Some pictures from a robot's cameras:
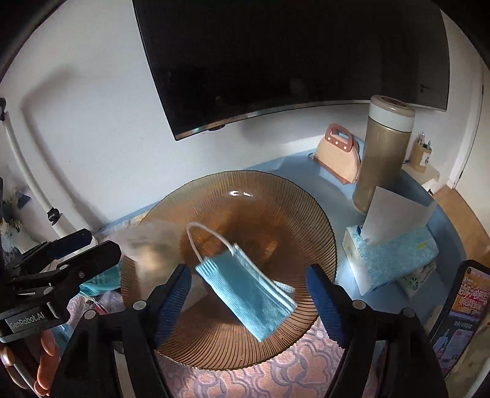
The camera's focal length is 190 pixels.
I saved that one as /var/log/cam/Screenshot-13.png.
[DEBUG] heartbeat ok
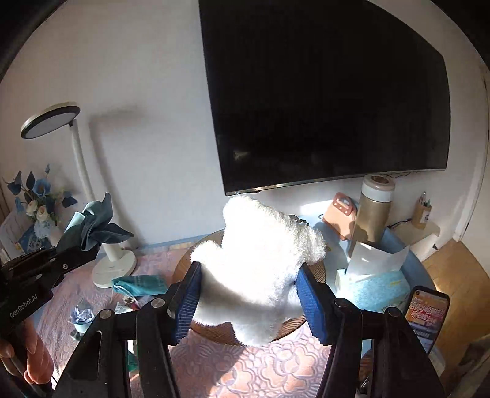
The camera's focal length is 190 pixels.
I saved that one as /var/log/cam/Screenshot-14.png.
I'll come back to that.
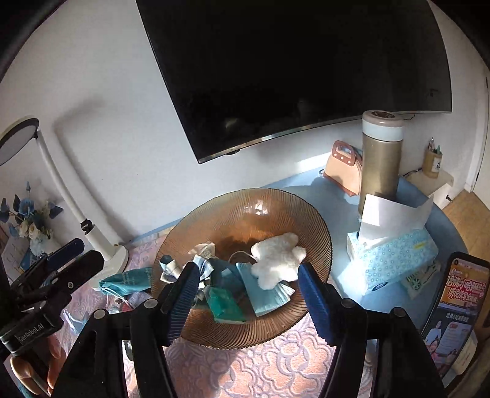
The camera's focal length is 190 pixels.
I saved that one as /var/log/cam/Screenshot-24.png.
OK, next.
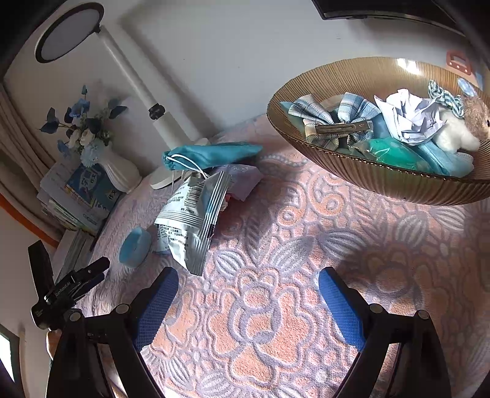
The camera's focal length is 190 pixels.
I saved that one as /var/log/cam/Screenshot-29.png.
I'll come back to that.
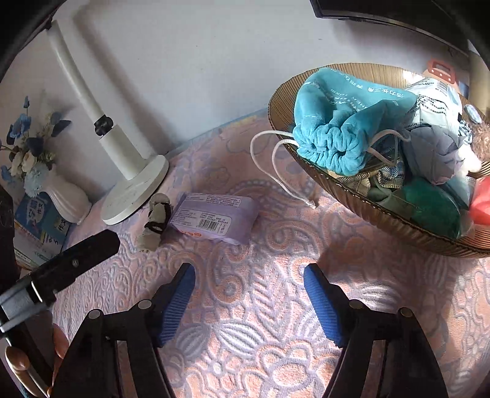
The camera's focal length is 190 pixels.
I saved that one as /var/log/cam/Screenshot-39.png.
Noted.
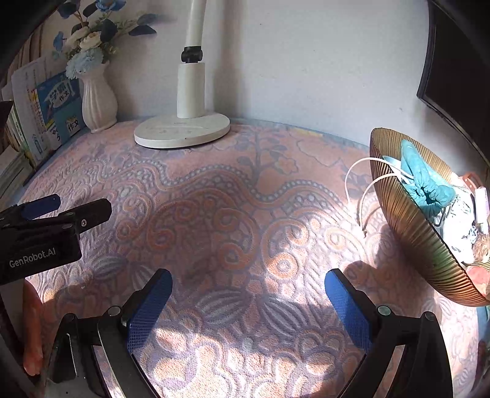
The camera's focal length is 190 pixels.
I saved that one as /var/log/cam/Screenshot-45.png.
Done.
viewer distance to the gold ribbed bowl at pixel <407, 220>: 102 millimetres
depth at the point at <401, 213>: 108 millimetres
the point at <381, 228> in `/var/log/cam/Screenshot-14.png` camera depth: 317 millimetres
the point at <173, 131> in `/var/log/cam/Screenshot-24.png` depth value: 359 millimetres
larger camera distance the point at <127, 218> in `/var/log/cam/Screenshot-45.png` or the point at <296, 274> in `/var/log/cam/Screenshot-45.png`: the point at <127, 218> in `/var/log/cam/Screenshot-45.png`
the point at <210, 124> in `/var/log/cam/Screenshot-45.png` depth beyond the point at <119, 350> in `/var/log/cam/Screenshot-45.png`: 219 millimetres
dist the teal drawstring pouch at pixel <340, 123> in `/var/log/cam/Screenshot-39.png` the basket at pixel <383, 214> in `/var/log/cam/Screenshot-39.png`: 44 millimetres
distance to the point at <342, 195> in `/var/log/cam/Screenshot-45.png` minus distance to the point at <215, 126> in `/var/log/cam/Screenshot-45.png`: -63 millimetres
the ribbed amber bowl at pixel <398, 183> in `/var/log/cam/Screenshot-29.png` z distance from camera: 66 millimetres
